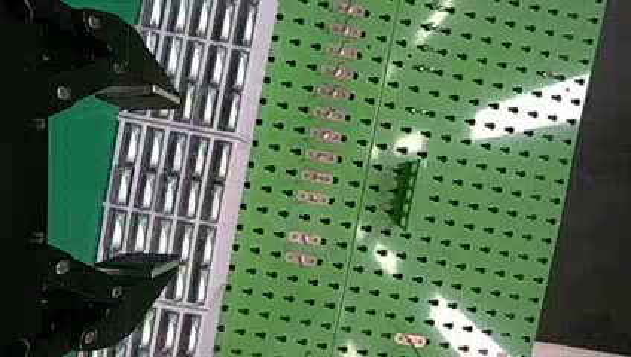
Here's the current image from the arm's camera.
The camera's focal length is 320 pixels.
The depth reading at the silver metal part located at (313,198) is 75.9cm.
